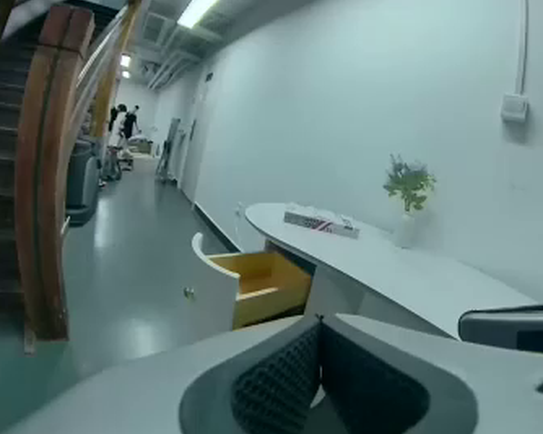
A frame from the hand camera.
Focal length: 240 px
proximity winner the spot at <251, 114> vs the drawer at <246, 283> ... drawer at <246, 283>
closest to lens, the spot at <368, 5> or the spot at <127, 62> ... spot at <368, 5>
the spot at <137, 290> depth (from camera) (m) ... 1.42
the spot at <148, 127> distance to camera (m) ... 4.64
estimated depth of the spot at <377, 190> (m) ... 1.02
